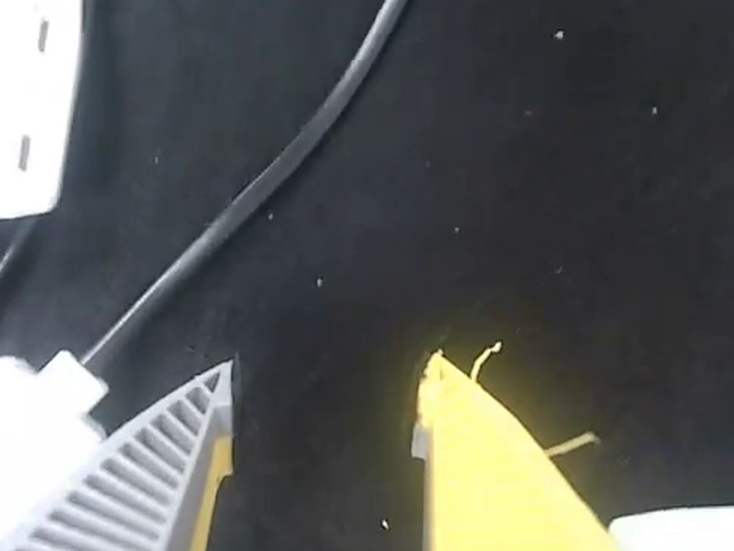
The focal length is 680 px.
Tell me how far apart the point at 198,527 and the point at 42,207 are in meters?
0.07

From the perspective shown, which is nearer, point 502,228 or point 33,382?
point 33,382

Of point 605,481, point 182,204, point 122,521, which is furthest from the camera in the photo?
point 605,481

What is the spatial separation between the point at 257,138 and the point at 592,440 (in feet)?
0.34

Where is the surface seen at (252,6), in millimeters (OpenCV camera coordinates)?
(-25, -58, 148)

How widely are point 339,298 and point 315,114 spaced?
4.1cm

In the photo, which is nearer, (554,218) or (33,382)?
(33,382)

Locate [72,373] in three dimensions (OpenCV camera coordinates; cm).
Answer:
(-5.6, 1.9, 12.6)

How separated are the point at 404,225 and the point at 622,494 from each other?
0.08 meters

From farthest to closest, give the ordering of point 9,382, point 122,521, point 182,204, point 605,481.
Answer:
point 605,481 > point 182,204 > point 9,382 > point 122,521

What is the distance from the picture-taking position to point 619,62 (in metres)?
0.17

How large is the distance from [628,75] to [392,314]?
79mm

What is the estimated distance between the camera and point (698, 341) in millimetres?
171

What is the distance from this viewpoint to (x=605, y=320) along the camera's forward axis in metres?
0.17

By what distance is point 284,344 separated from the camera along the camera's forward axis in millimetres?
151

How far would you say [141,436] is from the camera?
102mm

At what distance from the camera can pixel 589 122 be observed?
0.542 ft

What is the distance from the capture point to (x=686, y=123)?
0.17m

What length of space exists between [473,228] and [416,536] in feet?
0.24

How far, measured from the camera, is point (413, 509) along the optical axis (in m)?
0.16

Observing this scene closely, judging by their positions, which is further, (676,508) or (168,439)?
(676,508)

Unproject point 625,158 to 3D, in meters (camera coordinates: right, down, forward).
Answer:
(0.060, -0.027, 0.167)

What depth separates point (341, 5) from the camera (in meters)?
0.15
